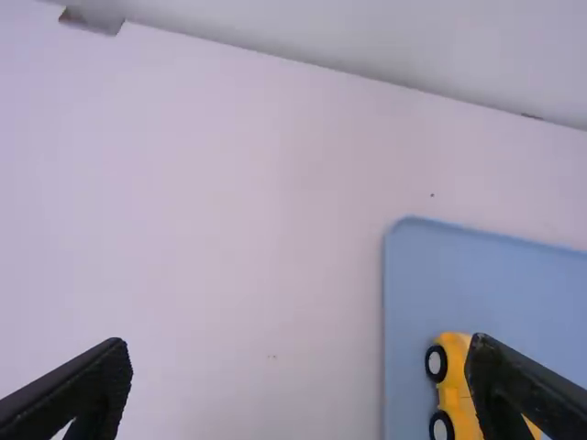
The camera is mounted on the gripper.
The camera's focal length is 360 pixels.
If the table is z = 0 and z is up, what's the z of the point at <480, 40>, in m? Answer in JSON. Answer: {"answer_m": 0.070}
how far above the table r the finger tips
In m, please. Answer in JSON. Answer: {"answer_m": 0.195}
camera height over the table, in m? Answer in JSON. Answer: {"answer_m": 0.293}
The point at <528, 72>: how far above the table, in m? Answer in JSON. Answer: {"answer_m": 0.048}
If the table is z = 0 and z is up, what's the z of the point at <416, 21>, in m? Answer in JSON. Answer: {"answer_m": 0.071}
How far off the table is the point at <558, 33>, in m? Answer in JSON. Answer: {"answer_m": 0.098}
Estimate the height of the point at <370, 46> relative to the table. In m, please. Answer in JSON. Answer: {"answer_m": 0.028}
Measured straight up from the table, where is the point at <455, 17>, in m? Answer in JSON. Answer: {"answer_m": 0.087}
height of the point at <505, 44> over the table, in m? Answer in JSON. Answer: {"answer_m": 0.073}
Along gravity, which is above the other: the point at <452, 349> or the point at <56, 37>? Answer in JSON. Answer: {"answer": "point at <452, 349>"}
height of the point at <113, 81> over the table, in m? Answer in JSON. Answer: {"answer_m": 0.000}
